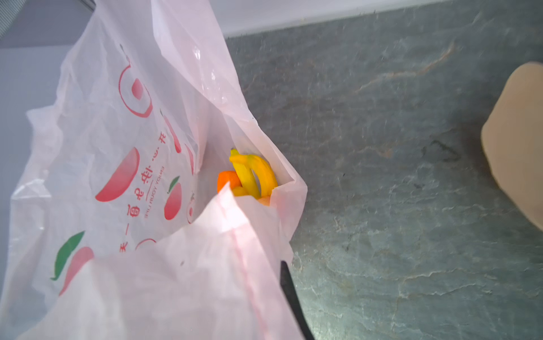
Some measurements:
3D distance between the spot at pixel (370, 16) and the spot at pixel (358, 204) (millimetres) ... 388
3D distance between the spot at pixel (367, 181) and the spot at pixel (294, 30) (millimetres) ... 399
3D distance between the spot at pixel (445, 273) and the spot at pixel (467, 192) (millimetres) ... 113
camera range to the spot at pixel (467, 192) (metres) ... 0.276
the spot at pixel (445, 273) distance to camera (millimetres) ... 259
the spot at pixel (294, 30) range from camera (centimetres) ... 48.8
